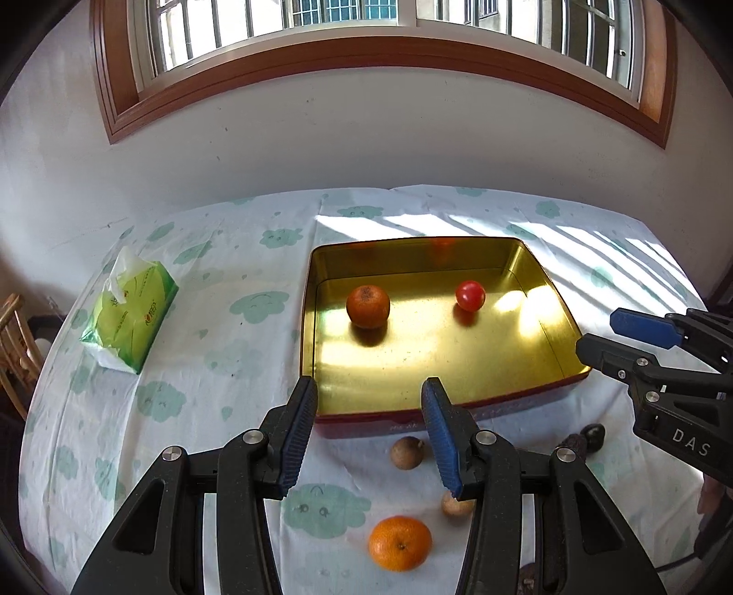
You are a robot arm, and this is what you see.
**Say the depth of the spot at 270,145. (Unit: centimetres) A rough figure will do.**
51 centimetres.

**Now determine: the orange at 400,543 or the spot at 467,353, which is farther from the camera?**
The spot at 467,353.

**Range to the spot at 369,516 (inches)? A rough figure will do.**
6 inches.

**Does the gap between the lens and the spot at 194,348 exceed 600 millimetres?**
No.

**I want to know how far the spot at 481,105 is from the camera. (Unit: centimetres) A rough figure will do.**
43 centimetres.

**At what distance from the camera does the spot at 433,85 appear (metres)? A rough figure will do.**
0.41 metres.

